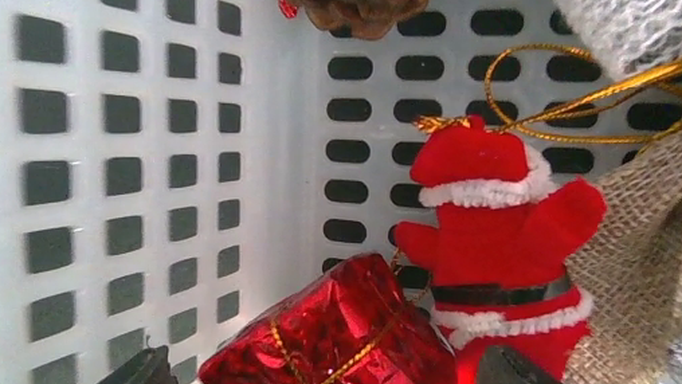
To get the burlap bow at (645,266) more centred, should the arm rotate the camera a bit left?
no

Which edge of the image, left or right, should be trimmed inward to remove the red foil gift-box ornament while keeping the burlap bow?
left

